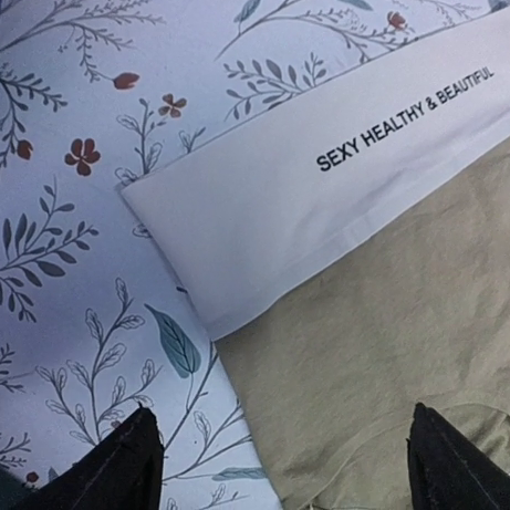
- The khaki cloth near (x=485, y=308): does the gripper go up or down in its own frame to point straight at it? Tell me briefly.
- Move down.
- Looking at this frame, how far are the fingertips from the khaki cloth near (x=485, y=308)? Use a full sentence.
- The Euclidean distance from the gripper fingertips to the khaki cloth is 13.5 cm.
